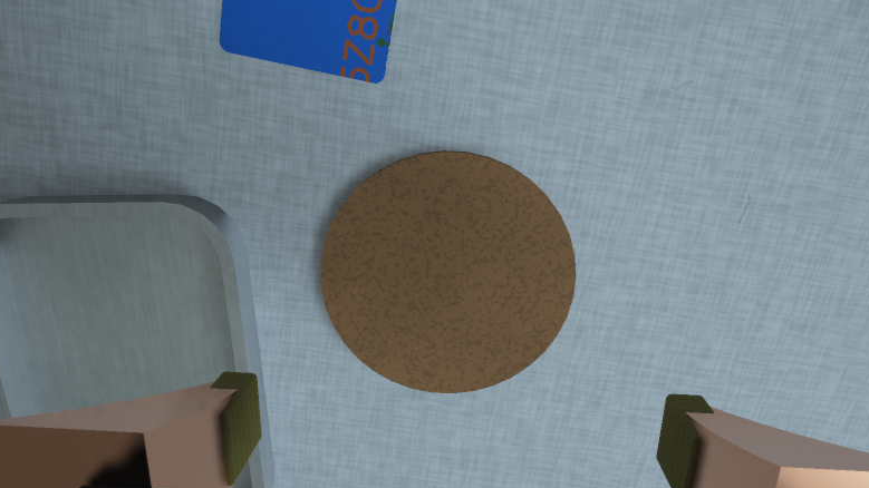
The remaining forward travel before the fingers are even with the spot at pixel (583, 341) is 8.3 cm.
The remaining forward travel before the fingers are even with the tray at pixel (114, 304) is 7.2 cm.
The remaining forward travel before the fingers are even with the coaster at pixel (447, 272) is 7.7 cm.
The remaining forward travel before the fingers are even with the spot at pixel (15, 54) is 7.4 cm.
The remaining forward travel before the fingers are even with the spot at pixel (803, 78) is 8.6 cm.
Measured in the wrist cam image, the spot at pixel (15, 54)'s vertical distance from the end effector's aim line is 8.5 cm up.
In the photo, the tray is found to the left of the gripper.
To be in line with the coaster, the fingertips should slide 0.6 cm left.
